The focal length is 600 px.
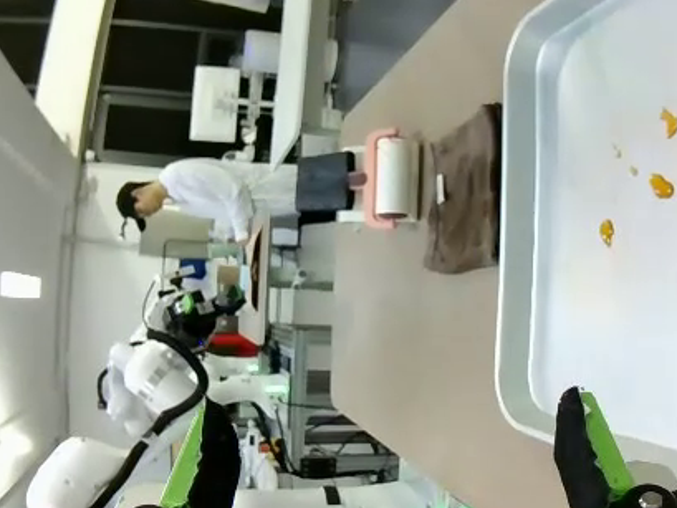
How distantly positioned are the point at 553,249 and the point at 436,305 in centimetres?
26.3

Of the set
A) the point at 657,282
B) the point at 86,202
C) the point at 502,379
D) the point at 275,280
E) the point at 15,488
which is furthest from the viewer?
the point at 86,202

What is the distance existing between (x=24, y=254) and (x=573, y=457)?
4.82 metres

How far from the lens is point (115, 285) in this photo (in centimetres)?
546.4

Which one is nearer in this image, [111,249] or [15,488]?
[15,488]

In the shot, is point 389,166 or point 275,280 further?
point 275,280

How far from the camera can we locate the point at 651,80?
366mm

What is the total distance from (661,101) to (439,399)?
44.7 cm

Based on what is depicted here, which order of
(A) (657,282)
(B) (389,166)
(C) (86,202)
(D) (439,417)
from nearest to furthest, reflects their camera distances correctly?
(A) (657,282) → (D) (439,417) → (B) (389,166) → (C) (86,202)

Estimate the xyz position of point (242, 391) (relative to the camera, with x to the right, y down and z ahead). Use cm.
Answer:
(-40.8, 58.1, 249.7)

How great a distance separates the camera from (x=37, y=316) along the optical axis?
4.63 metres

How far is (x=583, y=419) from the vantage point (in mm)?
115

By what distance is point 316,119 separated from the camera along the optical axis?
2.00 m

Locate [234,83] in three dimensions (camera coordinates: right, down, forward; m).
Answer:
(-0.945, -1.517, 5.222)

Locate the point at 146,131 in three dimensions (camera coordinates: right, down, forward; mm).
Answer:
(-1868, -1169, 5581)

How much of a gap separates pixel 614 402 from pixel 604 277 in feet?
0.30

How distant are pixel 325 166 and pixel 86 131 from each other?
17.329ft

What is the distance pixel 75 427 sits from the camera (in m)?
5.36

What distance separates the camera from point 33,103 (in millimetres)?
4220

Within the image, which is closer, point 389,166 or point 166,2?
point 389,166

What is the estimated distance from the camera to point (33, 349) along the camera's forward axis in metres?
4.52

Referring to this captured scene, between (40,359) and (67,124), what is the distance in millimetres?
2209

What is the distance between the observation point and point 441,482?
0.68m
